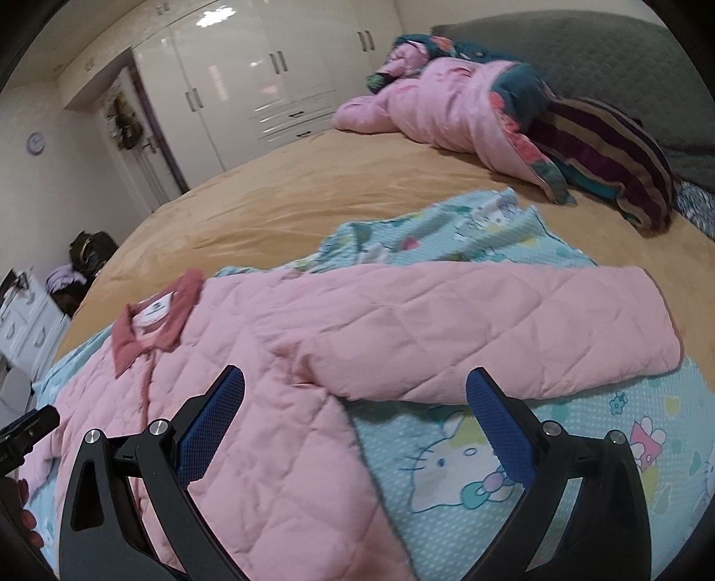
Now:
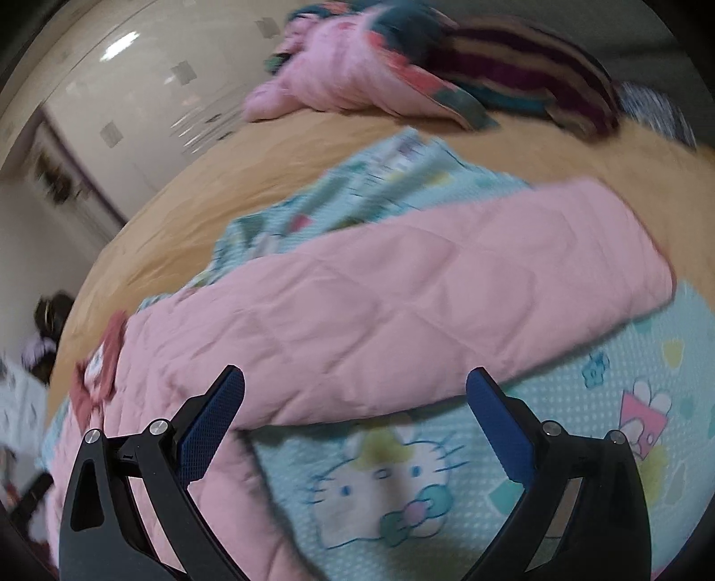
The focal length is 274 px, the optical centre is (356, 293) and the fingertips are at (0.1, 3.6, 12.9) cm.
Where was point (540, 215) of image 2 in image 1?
[600, 288]
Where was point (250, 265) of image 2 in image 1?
[368, 268]
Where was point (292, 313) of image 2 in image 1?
[426, 316]
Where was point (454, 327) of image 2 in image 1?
[540, 352]
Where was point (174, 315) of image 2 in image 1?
[278, 290]
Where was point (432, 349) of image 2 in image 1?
[526, 363]
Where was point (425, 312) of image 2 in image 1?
[521, 337]
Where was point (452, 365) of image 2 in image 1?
[539, 376]
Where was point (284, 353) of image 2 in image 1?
[418, 345]
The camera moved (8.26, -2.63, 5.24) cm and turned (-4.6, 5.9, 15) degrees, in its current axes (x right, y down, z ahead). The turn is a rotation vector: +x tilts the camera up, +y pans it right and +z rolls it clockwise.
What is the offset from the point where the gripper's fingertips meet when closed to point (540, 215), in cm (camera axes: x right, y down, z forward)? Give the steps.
In image 1: (600, 288)
Lens distortion: too large to triangulate
Depth by eye ≈ 18.1 cm
Right of the camera ≈ 15.1 cm
Down from the camera ≈ -6.3 cm
From the fingertips = (right, down, depth) - fingertips = (15.1, -6.3, 18.1) - (0.1, 3.6, 12.9) = (15.0, -9.9, 5.2) cm
Between the fingers? no
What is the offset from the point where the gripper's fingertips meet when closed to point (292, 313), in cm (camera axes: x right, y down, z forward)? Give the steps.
In image 1: (426, 316)
Lens distortion: small
Without the rotation = (426, 316) rotated by (4.6, -5.9, -15) degrees = (397, 279)
Parallax in x = 397 - 292 = 105 px
Pixels from centre = 397 - 356 = 41 px
Depth = (focal length · move right - pixels from centre · move ahead) / parallax = (274 · 8.26 - 41 · 5.24) / 105 = (2263.24 - 214.84) / 105 = 2048.4 / 105 = 19.5 cm
Right of the camera = (x - centre x) · depth / focal length = (292 - 356) · 19.5 / 274 = -4.6 cm
Down from the camera = (y - centre y) · depth / focal length = (313 - 293) · 19.5 / 274 = 1.4 cm
From the fingertips = (right, down, depth) - fingertips = (-4.6, 1.4, 19.5) - (0.1, 3.6, 12.9) = (-4.7, -2.2, 6.6) cm
Between the fingers? no
